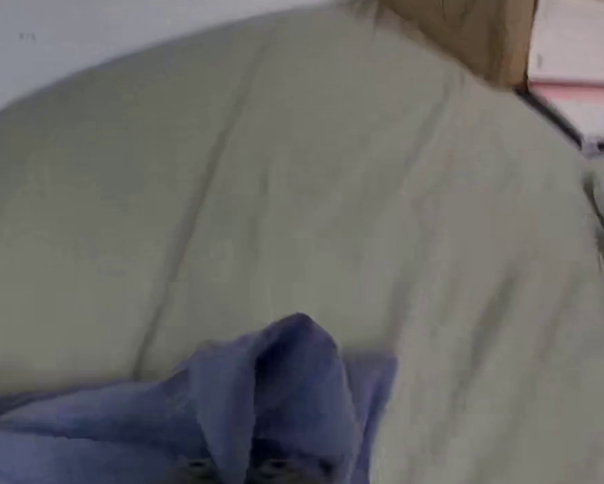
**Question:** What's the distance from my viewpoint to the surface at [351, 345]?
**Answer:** 26.9 centimetres from the camera.

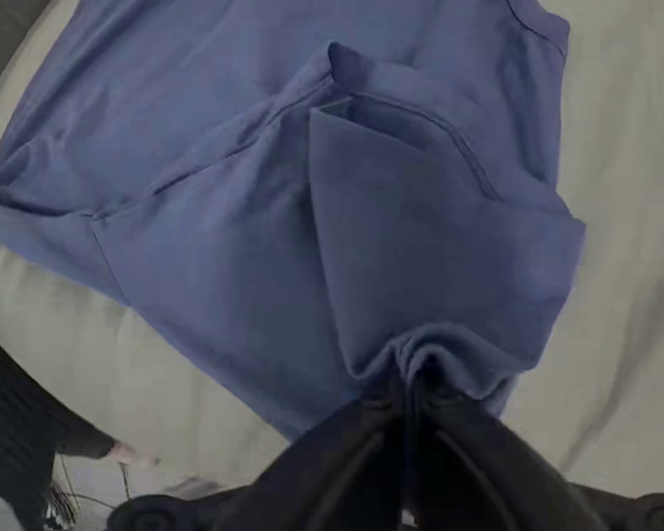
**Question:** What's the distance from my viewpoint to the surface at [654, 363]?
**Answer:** 9.5 centimetres from the camera.

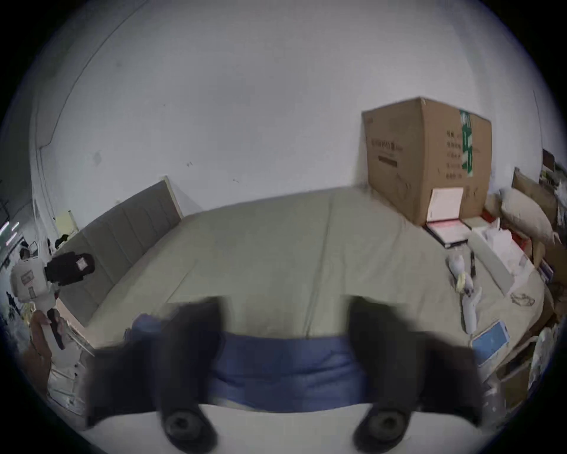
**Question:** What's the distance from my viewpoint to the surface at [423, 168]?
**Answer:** 44.7 centimetres from the camera.

